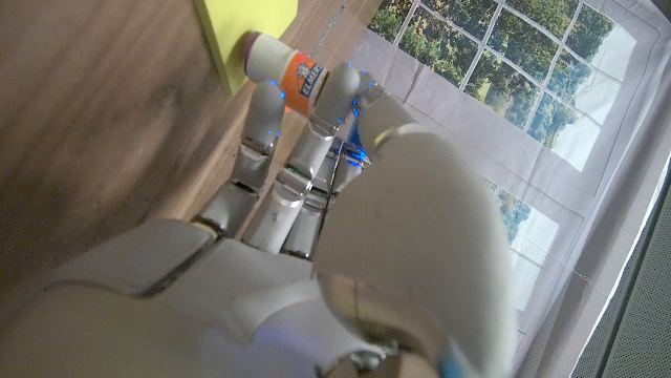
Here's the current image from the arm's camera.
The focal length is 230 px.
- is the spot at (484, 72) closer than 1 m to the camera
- Yes.
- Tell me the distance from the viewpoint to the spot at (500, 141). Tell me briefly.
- About 0.585 m from the camera.
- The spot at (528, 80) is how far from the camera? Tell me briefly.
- I'd estimate 0.598 m.
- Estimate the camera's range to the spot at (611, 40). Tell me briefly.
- It's 0.628 m away.
